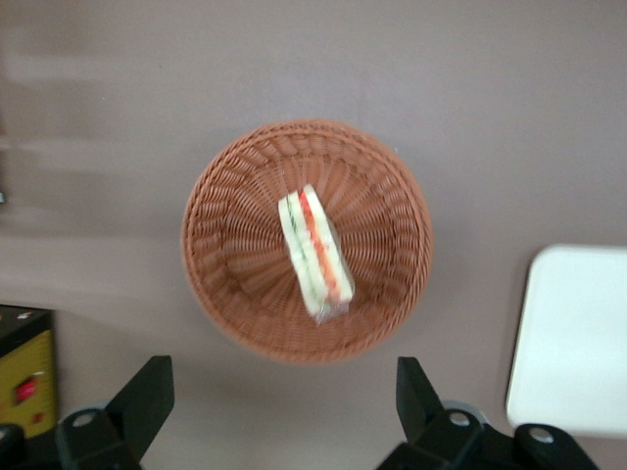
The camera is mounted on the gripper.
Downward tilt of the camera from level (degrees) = 78
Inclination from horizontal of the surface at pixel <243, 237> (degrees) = 5
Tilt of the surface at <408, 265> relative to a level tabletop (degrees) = 64
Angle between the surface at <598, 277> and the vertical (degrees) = 90
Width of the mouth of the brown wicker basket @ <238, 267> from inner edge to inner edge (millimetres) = 274
